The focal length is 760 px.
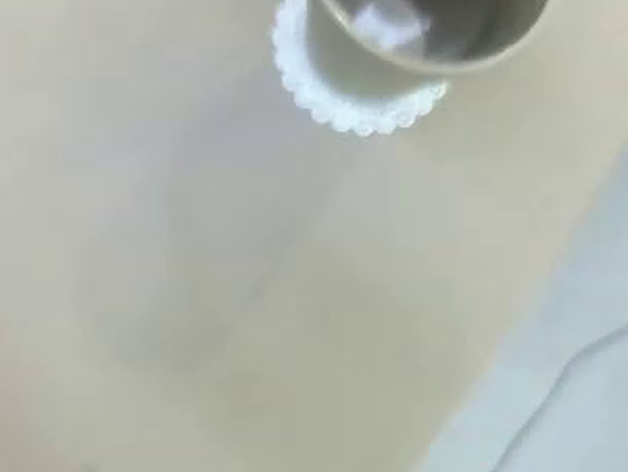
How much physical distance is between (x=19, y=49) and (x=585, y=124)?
31.9 centimetres

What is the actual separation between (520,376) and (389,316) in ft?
3.33

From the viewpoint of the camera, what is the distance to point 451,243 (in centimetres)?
40.9

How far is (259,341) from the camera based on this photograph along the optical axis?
40.3 cm

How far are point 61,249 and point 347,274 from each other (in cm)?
15.5

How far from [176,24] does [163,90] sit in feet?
0.12

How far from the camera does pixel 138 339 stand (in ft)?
1.30

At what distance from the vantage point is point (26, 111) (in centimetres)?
38.5

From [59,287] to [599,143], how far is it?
315 mm

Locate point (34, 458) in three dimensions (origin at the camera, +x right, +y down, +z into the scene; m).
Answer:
(-0.159, 0.125, 0.396)

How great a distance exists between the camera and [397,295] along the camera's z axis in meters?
0.41

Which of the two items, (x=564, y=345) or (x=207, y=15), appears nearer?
(x=207, y=15)

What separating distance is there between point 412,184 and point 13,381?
9.67 inches

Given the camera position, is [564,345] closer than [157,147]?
No

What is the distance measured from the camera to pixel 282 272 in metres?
0.40

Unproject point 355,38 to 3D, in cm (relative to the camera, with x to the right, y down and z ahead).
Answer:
(1.4, -6.5, 24.2)

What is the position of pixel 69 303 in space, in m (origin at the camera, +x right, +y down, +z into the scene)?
(-0.132, 0.035, 0.393)

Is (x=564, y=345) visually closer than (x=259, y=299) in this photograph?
No

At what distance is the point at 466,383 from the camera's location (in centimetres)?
41.3

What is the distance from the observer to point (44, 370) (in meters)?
0.39

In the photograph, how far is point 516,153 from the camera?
0.41 meters
